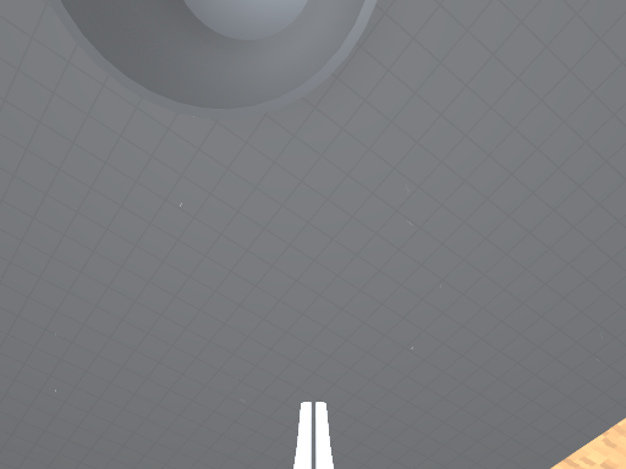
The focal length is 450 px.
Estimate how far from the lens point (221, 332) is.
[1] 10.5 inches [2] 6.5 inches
[1]
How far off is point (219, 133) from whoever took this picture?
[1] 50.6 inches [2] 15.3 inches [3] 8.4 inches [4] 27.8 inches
[3]
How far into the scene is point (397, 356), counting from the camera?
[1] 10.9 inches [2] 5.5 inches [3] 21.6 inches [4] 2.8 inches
[1]
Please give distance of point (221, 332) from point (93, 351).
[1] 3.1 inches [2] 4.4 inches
[1]
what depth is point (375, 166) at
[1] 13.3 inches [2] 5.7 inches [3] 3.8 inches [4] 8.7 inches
[4]
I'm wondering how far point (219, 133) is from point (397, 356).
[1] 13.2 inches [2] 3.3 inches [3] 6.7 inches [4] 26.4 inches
[3]
